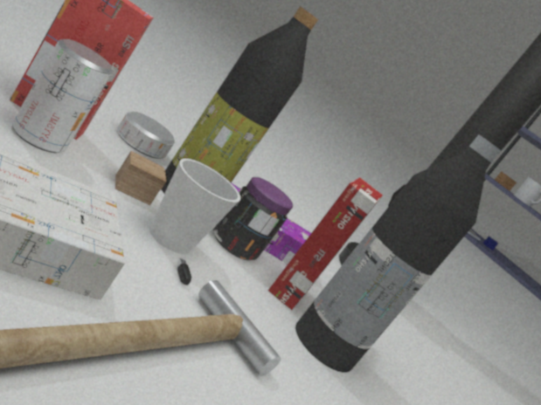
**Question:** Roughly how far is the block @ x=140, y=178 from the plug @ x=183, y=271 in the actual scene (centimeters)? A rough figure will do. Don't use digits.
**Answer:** sixteen centimetres

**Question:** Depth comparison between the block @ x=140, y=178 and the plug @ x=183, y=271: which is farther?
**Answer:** the block

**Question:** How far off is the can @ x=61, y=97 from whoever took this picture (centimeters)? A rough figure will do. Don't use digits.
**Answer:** sixty-five centimetres

